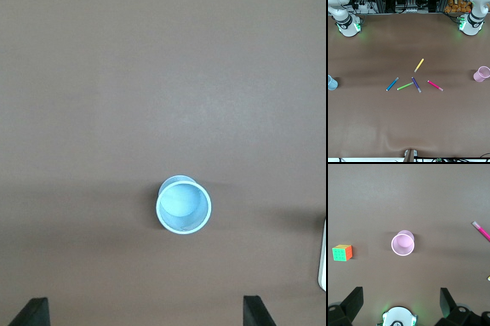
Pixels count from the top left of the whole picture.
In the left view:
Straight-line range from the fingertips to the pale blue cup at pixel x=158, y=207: 38 cm.
